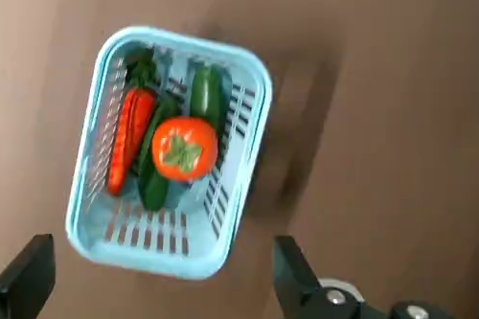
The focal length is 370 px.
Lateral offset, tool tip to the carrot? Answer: Left: 0.074 m
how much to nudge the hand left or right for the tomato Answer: Right: 0.005 m
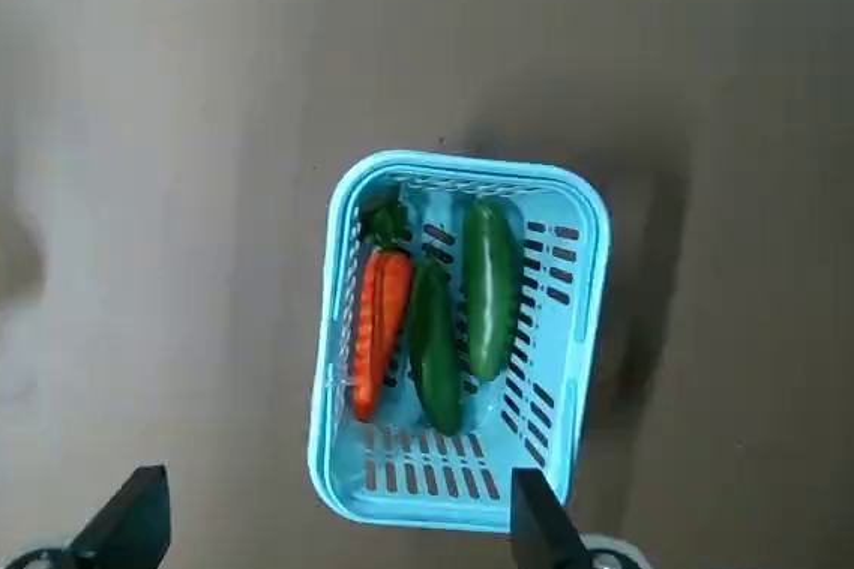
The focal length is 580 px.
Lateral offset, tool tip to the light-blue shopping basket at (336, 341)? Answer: Left: 0.021 m
